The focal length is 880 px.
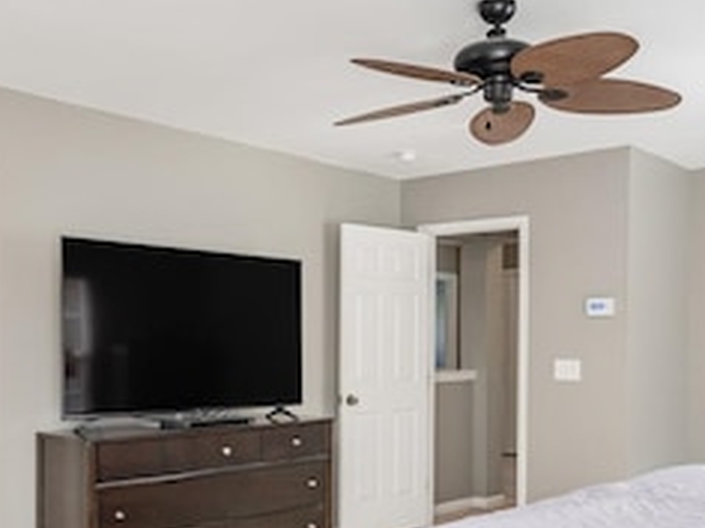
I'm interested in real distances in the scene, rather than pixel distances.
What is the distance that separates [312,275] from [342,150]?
797 mm

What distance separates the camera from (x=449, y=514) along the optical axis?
658 cm

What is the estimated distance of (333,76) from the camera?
4036mm

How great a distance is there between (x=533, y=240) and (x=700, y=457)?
1.87m

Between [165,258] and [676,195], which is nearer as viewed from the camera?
[165,258]

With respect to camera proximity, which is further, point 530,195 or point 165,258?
point 530,195

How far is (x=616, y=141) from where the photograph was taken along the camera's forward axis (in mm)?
5115

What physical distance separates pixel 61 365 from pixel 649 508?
9.68 feet

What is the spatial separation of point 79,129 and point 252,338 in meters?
1.39

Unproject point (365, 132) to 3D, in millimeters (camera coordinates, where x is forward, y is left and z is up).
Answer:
(5058, -92, 704)

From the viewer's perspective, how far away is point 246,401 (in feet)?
16.2

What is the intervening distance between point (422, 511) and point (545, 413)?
1.22m

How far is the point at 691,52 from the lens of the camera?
3641 mm

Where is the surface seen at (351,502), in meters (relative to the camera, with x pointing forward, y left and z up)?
(5.52, 0.00, -1.54)

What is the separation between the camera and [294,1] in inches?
128

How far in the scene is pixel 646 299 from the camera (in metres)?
5.25

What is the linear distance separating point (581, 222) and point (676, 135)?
2.39 feet

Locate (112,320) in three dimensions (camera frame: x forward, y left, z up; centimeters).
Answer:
(444, 117, -30)

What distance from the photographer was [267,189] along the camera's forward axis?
5.47 m

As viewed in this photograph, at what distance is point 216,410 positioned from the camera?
4867 millimetres
